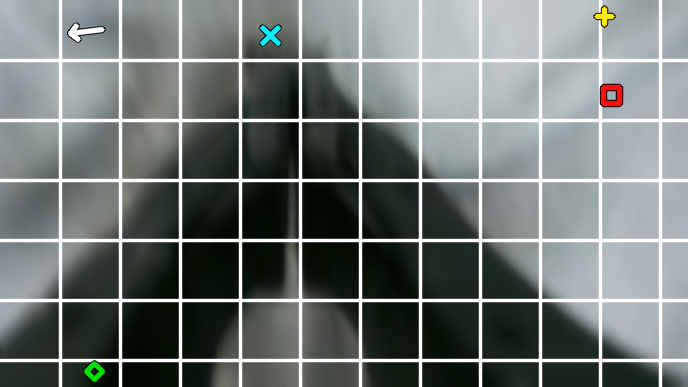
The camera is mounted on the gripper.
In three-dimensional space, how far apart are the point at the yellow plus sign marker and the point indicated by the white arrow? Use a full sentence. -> The point indicated by the white arrow lies at a distance from the point at the yellow plus sign marker of about 0.148 meters.
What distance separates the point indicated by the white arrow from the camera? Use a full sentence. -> Along the camera's viewing axis, the point indicated by the white arrow is 0.151 meters out.
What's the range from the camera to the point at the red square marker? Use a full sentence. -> The distance from the camera to the point at the red square marker is 0.154 meters.
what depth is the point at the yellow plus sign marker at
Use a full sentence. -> The camera depth at the point at the yellow plus sign marker is 0.148 meters.
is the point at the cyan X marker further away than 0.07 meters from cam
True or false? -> true
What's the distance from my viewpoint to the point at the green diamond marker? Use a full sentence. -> From the lens, the point at the green diamond marker is about 0.056 meters away.
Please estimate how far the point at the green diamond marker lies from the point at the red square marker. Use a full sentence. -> The actual distance between the point at the green diamond marker and the point at the red square marker is close to 0.145 meters.
